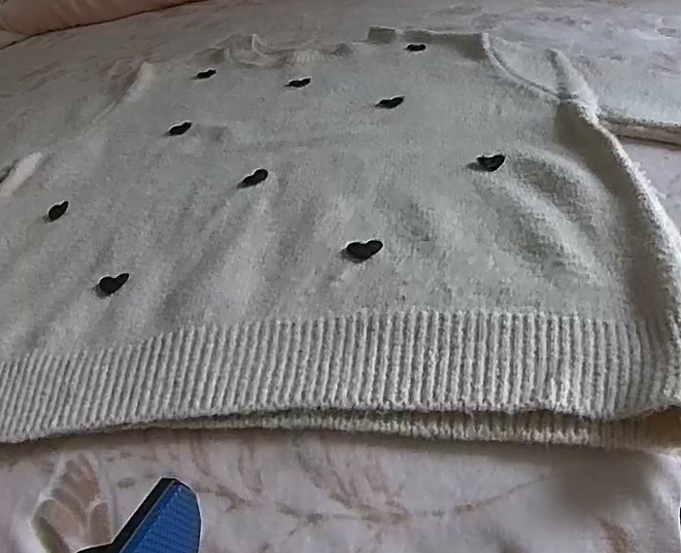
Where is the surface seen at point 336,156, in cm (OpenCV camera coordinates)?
(-0.4, -8.8, 44.0)

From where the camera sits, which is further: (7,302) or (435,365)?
(7,302)

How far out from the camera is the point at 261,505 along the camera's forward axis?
0.234 metres

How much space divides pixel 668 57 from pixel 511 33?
19.6 cm

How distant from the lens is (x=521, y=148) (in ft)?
1.385

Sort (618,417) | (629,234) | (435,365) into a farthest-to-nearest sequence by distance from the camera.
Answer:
(629,234) > (435,365) > (618,417)

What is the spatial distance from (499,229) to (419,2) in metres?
0.599

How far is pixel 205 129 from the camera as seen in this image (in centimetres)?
51.2

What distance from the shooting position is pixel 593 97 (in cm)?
48.7

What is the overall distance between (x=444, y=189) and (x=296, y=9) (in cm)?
58.6

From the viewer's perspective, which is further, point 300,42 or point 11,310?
point 300,42

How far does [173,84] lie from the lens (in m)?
0.619

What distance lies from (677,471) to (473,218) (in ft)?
0.645

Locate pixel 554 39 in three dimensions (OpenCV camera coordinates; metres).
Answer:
(0.248, -0.292, 0.652)

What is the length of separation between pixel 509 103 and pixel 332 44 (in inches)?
10.92

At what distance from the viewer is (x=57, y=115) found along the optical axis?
0.609 meters

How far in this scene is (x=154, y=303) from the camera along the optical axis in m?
0.335

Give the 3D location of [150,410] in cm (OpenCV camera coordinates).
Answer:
(-9.1, 6.1, 26.7)

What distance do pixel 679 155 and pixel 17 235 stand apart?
20.68 inches

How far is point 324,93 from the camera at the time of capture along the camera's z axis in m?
0.539

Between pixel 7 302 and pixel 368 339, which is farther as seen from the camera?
pixel 7 302

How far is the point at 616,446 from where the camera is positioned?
22.5 centimetres

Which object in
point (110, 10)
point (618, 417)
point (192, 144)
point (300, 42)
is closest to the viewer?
point (618, 417)
